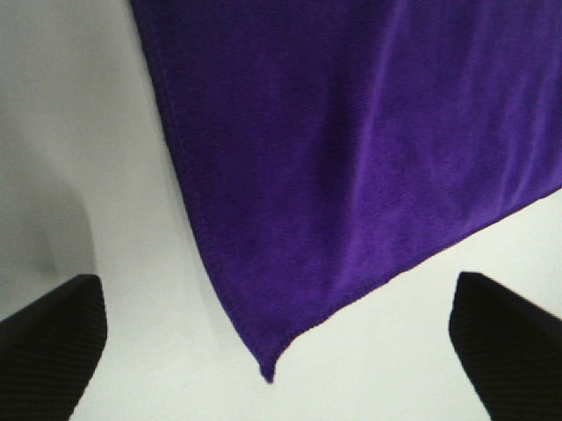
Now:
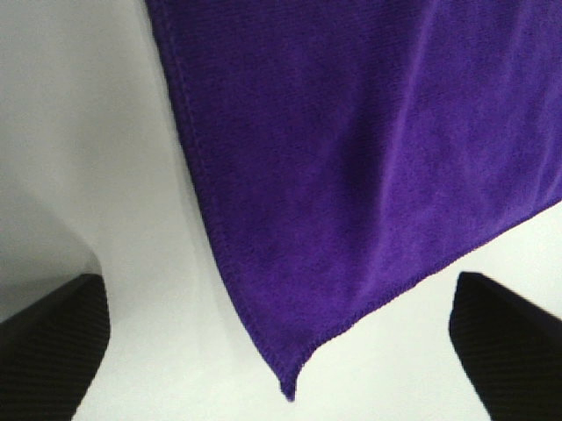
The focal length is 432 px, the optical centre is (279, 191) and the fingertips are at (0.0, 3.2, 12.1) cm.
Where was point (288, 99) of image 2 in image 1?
[263, 106]
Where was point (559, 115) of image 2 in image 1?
[520, 126]
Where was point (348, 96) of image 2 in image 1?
[318, 105]
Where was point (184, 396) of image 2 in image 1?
[171, 379]
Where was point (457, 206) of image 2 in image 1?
[425, 207]
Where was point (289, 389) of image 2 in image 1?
[268, 373]
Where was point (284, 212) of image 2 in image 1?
[263, 208]
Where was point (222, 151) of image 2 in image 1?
[204, 151]
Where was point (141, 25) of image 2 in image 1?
[132, 41]
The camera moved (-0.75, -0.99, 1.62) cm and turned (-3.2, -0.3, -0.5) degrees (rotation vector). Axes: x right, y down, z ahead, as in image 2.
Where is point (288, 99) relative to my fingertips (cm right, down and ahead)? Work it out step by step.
Same point in image 1: (263, 106)
Lens distortion: small
With the camera's turn undone = (263, 106) rotated by (3.2, 0.3, 0.5) degrees = (266, 81)
Shift in x = 266 − 288 = -22 px
Pixels from centre = 266 − 279 = -13 px
Depth = (focal length × move right − pixels from centre × move ahead) ÷ shift = (432 × (-0.75) − (-13) × 1.62) ÷ (-22) = (-324 − (-21.06)) ÷ (-22) = -302.94 ÷ (-22) = 13.8 cm
Right of the camera = (x − centre x) × depth ÷ focal length = (288 − 279) × 13.8 ÷ 432 = 0.3 cm
Down from the camera = (y − centre y) × depth ÷ focal length = (99 − 191) × 13.8 ÷ 432 = -2.9 cm
From the fingertips = (right, down, depth) − fingertips = (0.3, -2.9, 13.8) − (0.0, 3.2, 12.1) = (0.3, -6.1, 1.7) cm
Between the fingers? no
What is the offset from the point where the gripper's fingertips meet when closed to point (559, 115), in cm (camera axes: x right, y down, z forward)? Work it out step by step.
Same point in image 1: (520, 126)
Lens distortion: small
With the camera's turn undone = (520, 126) rotated by (3.2, 0.3, 0.5) degrees = (526, 103)
Shift in x = 526 − 559 = -33 px
Pixels from centre = 526 − 279 = 247 px
Depth = (focal length × move right − pixels from centre × move ahead) ÷ shift = (432 × (-0.75) − 247 × 1.62) ÷ (-33) = (-324 − 400.14) ÷ (-33) = -724.14 ÷ (-33) = 21.9 cm
Right of the camera ≈ 14.0 cm
Down from the camera ≈ -3.8 cm
From the fingertips = (right, down, depth) − fingertips = (14.0, -3.8, 21.9) − (0.0, 3.2, 12.1) = (14.0, -7.0, 9.8) cm
Between the fingers? no
